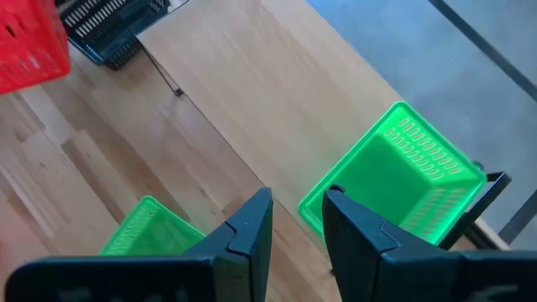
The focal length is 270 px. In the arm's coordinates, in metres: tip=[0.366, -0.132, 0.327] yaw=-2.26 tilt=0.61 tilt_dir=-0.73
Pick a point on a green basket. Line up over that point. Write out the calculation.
Green basket: pixel (404, 172)
Where the gripper would land: (273, 215)
Error right in the picture ≈ 0.144 m
Error up in the picture ≈ 0.044 m
Picture right, in the arm's axes = (cos(yaw), sin(yaw)) = (cos(-2.26), sin(-2.26)) = (-0.636, -0.772)
Picture up, in the arm's axes = (-sin(yaw), cos(yaw)) = (0.772, -0.636)
Move = error right * picture right + error up * picture up = 0.144 * (-0.636, -0.772) + 0.044 * (0.772, -0.636) = (-0.058, -0.139) m
Goal = tip + move = (0.366, -0.132) + (-0.058, -0.139) = (0.308, -0.271) m
Length of the move = sqrt((-0.058)^2 + (-0.139)^2) = 0.151 m
Lined up already (within 0.02 m)? 0.151 >= 0.02, so no
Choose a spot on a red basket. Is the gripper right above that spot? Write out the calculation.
Red basket: pixel (34, 50)
Where the gripper would land: (273, 215)
Error right in the picture ≈ -0.155 m
Error up in the picture ≈ 0.091 m
Picture right, in the arm's axes = (cos(yaw), sin(yaw)) = (cos(-2.26), sin(-2.26)) = (-0.636, -0.772)
Picture up, in the arm's axes = (-sin(yaw), cos(yaw)) = (0.772, -0.636)
Move = error right * picture right + error up * picture up = -0.155 * (-0.636, -0.772) + 0.091 * (0.772, -0.636) = (0.169, 0.062) m
Goal = tip + move = (0.366, -0.132) + (0.169, 0.062) = (0.535, -0.070) m
Length of the move = sqrt(0.169^2 + 0.062^2) = 0.180 m
Lined up (within 0.02 m)? 0.180 >= 0.02, so no
